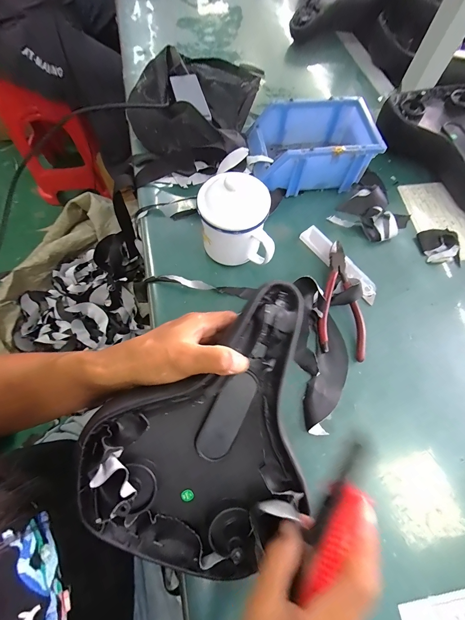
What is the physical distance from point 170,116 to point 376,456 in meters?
0.534

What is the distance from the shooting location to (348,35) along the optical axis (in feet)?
2.208

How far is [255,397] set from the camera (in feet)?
0.764

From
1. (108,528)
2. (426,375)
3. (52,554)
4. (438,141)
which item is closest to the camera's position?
(52,554)

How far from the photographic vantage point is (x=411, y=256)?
410mm

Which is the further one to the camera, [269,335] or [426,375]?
[426,375]

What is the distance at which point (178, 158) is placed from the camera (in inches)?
16.78

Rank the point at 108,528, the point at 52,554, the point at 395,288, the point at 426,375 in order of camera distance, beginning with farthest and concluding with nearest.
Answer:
the point at 395,288 → the point at 426,375 → the point at 108,528 → the point at 52,554

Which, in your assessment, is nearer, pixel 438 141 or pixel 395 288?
pixel 395 288

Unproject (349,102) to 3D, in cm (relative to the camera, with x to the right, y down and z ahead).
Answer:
(18.5, -32.8, 44.1)

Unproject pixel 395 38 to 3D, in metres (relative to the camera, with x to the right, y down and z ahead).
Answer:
(0.347, -0.576, 0.592)

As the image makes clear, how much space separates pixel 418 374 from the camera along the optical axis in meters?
0.332

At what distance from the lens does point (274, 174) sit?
406mm

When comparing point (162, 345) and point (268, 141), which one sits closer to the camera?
point (162, 345)

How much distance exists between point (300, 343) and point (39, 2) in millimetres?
1332

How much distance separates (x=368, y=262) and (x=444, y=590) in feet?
1.172

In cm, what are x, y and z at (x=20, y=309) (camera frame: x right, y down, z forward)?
(-60.9, -0.1, 80.3)

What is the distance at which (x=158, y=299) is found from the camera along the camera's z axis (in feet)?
1.251

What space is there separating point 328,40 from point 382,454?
90.4 centimetres

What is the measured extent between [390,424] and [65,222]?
0.947 metres

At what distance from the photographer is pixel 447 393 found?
1.061 feet

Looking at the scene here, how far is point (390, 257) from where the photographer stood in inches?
16.03

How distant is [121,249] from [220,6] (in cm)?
66.5
